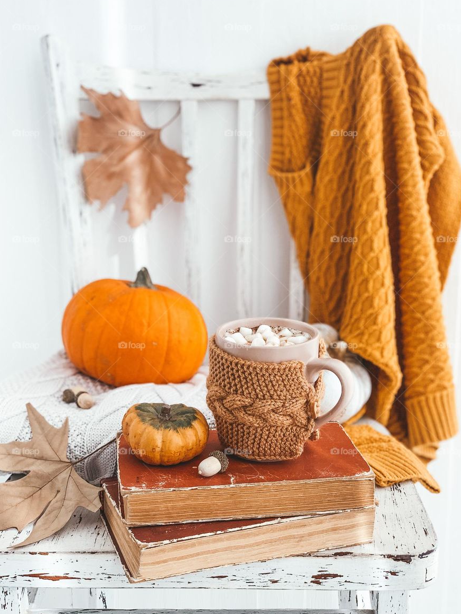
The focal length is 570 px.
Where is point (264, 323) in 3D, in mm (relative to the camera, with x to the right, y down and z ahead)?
(35, 17, 584)

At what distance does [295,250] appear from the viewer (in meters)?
1.05

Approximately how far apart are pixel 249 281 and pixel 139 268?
0.22 meters

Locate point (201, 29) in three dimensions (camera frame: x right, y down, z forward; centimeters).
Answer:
(-5, -50, 102)

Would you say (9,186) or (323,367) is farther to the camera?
(9,186)

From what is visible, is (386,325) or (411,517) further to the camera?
(386,325)

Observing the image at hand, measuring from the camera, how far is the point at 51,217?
112 cm

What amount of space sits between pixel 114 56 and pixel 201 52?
6.2 inches

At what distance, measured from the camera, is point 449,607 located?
117 cm

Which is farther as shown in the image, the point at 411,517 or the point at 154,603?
the point at 154,603

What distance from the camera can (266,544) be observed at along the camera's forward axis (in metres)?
0.49

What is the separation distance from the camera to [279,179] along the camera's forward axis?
40.0 inches

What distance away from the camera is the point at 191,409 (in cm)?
55

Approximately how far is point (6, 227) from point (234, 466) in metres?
0.82

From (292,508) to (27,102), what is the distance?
91 centimetres

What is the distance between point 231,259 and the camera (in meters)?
1.11

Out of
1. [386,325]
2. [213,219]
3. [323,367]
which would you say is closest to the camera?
[323,367]

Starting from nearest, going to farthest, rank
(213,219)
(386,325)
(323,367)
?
(323,367) < (386,325) < (213,219)

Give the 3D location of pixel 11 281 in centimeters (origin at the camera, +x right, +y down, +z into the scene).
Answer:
(-45, -5, 116)

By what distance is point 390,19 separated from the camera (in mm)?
999

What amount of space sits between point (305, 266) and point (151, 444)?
612mm

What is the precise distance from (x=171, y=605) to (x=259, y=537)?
0.76 metres

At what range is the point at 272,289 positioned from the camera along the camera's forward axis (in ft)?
3.64
